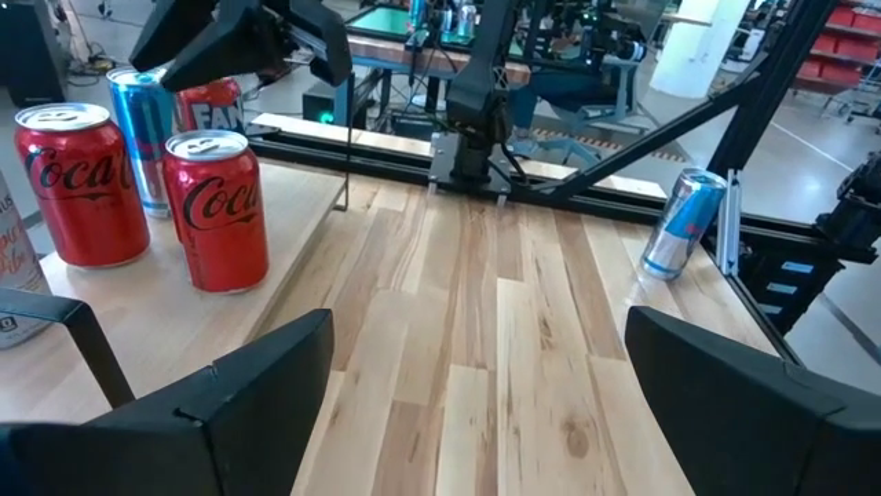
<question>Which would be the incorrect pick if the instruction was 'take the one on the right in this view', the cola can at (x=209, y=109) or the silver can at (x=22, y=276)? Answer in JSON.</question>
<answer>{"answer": "the silver can"}</answer>
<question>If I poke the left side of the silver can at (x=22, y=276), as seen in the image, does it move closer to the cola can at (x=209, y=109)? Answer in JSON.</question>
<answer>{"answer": "yes"}</answer>
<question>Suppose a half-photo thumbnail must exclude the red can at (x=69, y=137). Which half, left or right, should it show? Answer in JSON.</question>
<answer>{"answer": "right"}</answer>
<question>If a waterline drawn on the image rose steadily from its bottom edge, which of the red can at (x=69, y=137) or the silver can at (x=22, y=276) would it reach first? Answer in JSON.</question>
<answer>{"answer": "the silver can"}</answer>
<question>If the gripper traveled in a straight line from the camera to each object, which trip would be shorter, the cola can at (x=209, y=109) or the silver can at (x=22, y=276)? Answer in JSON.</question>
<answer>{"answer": "the silver can"}</answer>
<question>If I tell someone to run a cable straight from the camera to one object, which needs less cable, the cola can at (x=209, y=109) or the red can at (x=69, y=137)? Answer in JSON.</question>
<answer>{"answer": "the red can"}</answer>
